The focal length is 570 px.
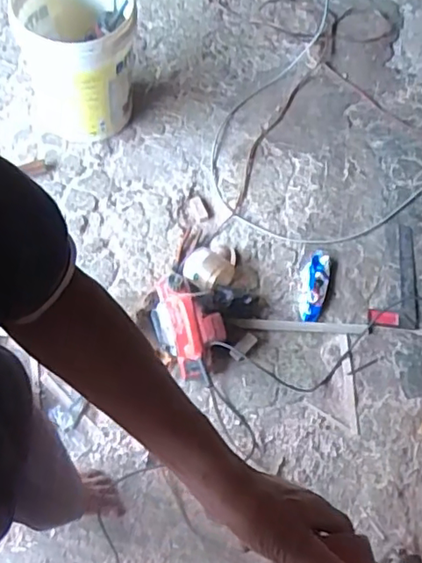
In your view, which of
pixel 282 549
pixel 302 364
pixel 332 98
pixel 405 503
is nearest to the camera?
pixel 282 549

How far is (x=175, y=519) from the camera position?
1.239m

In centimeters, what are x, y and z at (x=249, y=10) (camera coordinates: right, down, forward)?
(12.0, -84.3, 185.6)

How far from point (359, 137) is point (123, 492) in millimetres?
1158

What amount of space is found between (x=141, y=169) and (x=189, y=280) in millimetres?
409

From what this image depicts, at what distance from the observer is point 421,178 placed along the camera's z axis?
1.629m

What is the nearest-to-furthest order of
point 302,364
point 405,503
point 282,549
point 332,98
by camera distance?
1. point 282,549
2. point 405,503
3. point 302,364
4. point 332,98

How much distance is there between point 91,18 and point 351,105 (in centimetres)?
76.5

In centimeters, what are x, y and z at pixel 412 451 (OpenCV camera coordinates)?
(45.9, 38.6, 130.1)

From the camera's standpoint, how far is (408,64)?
1.797 metres

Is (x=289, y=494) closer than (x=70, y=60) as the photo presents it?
Yes

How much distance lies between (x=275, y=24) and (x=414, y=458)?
4.400ft

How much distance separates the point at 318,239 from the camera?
5.033 ft

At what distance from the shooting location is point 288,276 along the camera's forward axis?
1481 millimetres

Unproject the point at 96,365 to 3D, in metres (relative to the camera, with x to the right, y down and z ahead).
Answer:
(-0.092, 0.068, 0.455)

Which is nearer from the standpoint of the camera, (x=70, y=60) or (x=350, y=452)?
(x=350, y=452)

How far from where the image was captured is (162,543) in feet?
4.000

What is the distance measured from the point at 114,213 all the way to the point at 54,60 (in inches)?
15.90

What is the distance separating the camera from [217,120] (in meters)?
1.715

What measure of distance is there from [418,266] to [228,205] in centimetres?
52.3

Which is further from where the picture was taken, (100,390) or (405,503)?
(405,503)

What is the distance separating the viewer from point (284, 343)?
141.1 cm

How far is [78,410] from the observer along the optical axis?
1333 millimetres
